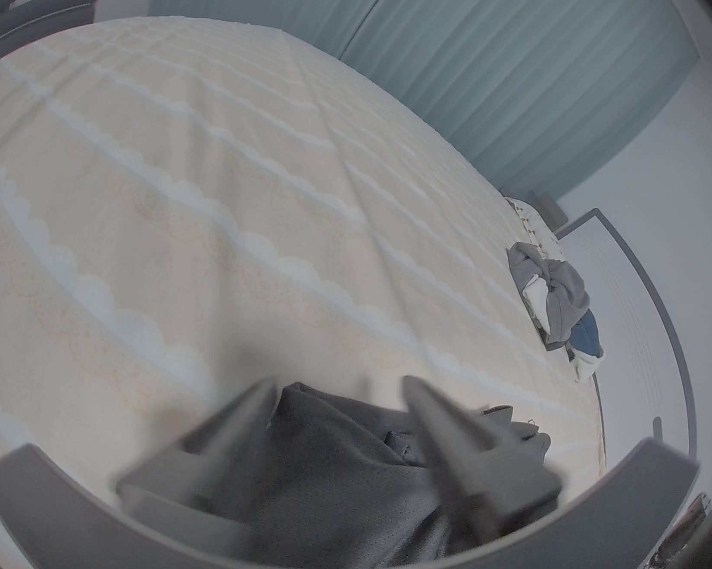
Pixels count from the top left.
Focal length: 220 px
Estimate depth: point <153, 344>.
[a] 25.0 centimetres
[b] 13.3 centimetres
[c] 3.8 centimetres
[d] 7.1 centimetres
d
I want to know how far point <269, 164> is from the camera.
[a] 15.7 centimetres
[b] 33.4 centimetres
a
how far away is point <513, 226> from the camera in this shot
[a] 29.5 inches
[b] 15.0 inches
a
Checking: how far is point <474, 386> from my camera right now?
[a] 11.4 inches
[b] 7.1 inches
b
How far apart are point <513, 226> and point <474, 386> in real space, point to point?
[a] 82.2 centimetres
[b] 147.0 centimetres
a
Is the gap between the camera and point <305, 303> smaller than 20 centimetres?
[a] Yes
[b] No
a
